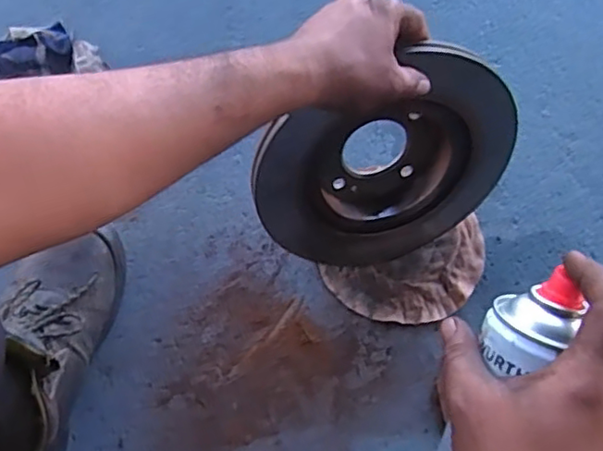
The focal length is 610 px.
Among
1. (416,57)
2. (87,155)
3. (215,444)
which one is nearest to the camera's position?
(87,155)

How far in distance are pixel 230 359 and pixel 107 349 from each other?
0.429 feet

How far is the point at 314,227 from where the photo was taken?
602 millimetres

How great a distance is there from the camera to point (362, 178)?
624 mm

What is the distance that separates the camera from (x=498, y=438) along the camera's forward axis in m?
0.292

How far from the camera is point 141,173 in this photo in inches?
13.95

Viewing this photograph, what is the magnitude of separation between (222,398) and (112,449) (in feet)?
0.399

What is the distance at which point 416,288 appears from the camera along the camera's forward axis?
0.667 m

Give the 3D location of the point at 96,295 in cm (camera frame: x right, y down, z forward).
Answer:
(-20.4, 7.0, 61.1)

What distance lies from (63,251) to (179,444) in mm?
228

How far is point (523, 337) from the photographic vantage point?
324 millimetres

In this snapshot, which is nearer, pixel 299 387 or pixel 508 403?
pixel 508 403

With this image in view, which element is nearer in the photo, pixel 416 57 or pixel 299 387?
pixel 416 57

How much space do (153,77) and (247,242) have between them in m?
0.341

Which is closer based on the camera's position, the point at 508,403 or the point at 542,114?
the point at 508,403

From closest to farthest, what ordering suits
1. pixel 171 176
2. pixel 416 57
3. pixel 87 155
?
pixel 87 155 < pixel 171 176 < pixel 416 57

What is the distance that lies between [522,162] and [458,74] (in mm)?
252

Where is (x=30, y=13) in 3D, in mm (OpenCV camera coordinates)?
(-330, -259, 749)

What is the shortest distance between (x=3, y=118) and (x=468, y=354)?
268mm

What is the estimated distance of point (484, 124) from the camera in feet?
1.854

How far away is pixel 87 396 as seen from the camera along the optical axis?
0.633m

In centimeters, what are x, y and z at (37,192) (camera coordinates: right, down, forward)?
(-13.5, -1.7, 31.4)

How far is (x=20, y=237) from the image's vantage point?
1.048 feet
